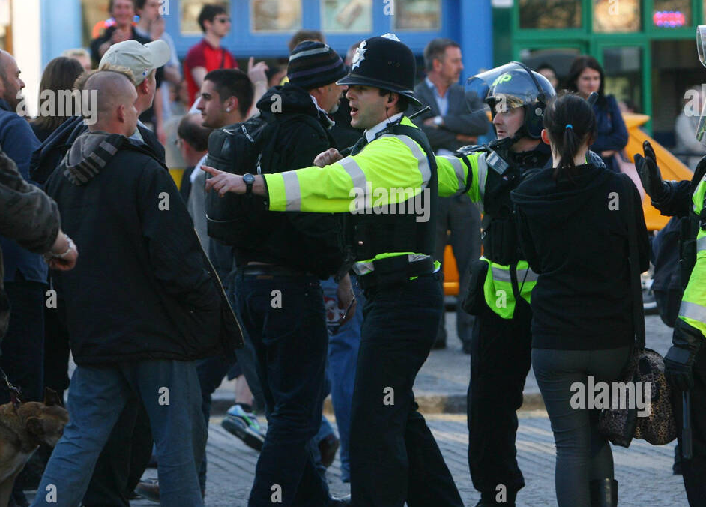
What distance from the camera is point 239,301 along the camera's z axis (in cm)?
1237

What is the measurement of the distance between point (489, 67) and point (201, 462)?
24393mm

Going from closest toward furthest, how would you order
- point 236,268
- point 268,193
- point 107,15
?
point 268,193 < point 236,268 < point 107,15

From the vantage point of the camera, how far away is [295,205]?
10.3 metres

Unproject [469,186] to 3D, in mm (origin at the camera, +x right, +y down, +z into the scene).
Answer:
(531, -306, 12610)

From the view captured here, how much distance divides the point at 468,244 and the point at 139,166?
34.9ft

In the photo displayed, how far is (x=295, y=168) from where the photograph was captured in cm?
1198

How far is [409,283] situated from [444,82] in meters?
11.3

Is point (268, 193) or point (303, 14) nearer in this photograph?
point (268, 193)

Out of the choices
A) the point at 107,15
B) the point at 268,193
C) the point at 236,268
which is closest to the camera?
the point at 268,193

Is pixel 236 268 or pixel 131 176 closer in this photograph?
pixel 131 176

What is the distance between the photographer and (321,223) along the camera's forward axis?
39.1 ft

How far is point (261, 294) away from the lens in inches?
473

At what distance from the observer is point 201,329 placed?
10.8m

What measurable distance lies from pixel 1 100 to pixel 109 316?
11.2 ft

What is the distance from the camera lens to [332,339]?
1468 cm

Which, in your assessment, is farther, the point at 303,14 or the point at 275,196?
the point at 303,14

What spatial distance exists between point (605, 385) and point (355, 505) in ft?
3.65

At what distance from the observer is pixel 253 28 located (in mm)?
35191

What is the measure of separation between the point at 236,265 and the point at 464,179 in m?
1.10

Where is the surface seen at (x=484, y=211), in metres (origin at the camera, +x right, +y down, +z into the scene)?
(0.60, -0.19, 12.53)

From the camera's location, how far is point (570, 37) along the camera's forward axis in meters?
36.8

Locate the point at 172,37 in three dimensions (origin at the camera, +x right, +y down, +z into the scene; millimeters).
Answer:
(-2271, -2713, 34736)
